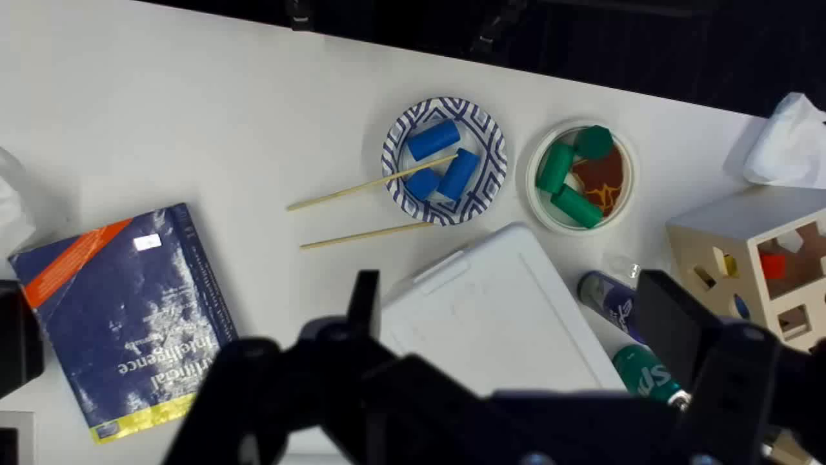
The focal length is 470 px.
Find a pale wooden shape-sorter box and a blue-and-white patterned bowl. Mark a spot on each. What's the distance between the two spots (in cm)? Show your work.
Pale wooden shape-sorter box: pixel (752, 278), depth ≈ 50.2 cm
Blue-and-white patterned bowl: pixel (493, 155), depth ≈ 58.0 cm
Gap in the image plane ≈ 29.8 cm
Depth gap = 58.0 - 50.2 = 7.8 cm
Straight-line distance = √(gap in the image plane² + depth gap²) = √(29.8² + 7.8²) = 30.8 cm
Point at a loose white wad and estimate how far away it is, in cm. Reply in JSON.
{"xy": [788, 145], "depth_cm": 62.5}
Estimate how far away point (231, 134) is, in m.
0.570
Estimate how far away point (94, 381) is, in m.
0.554
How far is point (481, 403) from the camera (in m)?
0.085
